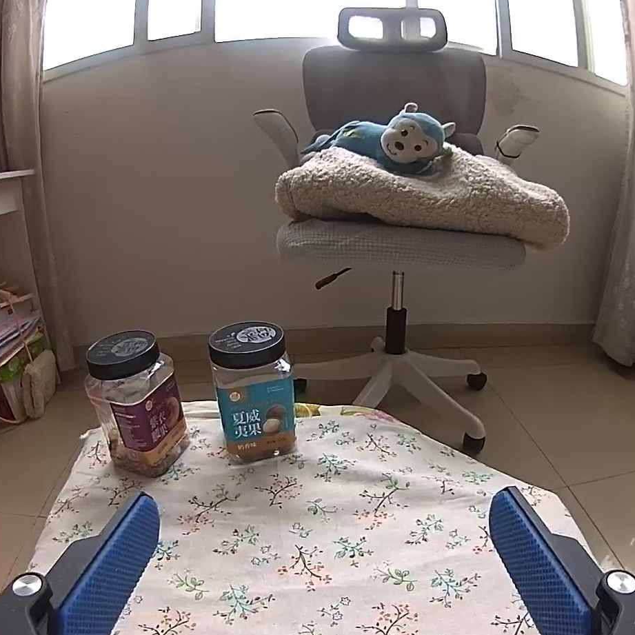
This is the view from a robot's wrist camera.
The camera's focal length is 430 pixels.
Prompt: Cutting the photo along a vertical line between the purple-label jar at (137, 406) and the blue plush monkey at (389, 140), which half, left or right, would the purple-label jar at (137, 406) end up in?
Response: left

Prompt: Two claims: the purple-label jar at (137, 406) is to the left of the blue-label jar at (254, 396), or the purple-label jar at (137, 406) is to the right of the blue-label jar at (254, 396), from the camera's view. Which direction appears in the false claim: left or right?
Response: right

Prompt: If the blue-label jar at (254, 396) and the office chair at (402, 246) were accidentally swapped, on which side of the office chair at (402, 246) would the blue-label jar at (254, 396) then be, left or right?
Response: right

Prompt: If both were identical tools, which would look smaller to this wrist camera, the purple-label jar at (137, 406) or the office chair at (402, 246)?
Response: the office chair

